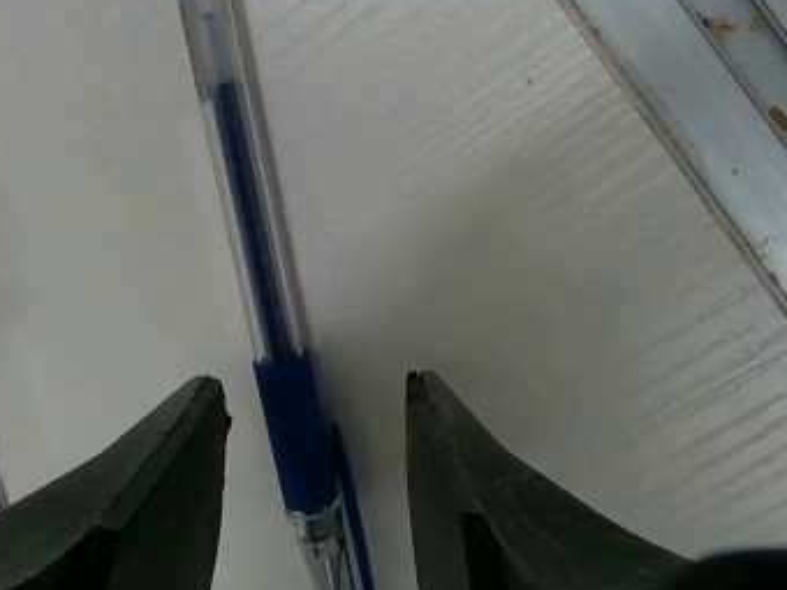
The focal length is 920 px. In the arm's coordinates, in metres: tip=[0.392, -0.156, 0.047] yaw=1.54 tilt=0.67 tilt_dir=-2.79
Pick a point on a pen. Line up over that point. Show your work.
Pen: pixel (320, 498)
Spot straight below the gripper: (351, 351)
Error right in the picture ≈ -0.004 m
Error up in the picture ≈ -0.027 m
Picture right, in the arm's axes = (cos(yaw), sin(yaw)) = (cos(1.54), sin(1.54)) = (0.031, 1.000)
Picture up, in the arm's axes = (-sin(yaw), cos(yaw)) = (-1.000, 0.031)
Move = error right × picture right + error up × picture up = -0.004 × (0.031, 1.000) + (-0.027) × (-1.000, 0.031) = (0.027, -0.005) m
Goal = tip + move = (0.392, -0.156) + (0.027, -0.005) = (0.419, -0.161) m
Length of the move = √(0.027² + (-0.005)²) = 0.027 m
Lined up already (within 0.02 m)? 0.027 ≥ 0.02, so no
